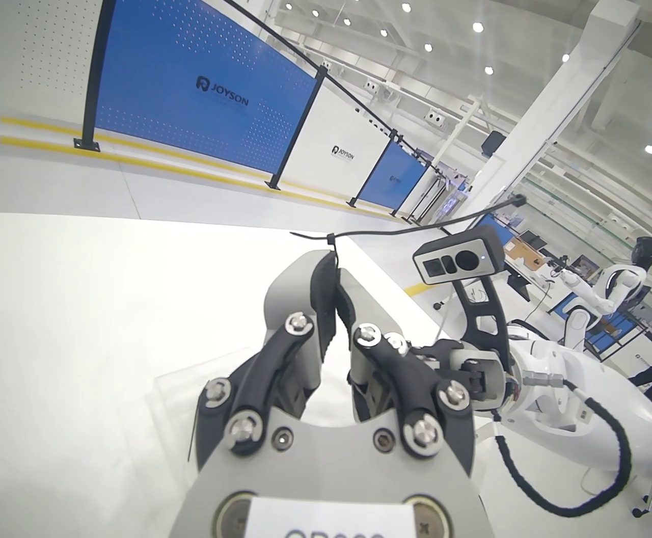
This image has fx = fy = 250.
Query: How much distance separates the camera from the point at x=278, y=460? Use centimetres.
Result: 5.4 centimetres.
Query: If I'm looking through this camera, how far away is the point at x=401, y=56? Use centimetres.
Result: 464.3 centimetres.
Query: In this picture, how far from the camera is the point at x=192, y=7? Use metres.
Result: 1.246 metres.
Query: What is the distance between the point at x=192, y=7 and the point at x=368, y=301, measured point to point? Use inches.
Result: 80.8 inches.
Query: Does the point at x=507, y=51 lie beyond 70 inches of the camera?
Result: Yes.
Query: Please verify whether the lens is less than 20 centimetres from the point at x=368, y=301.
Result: Yes.
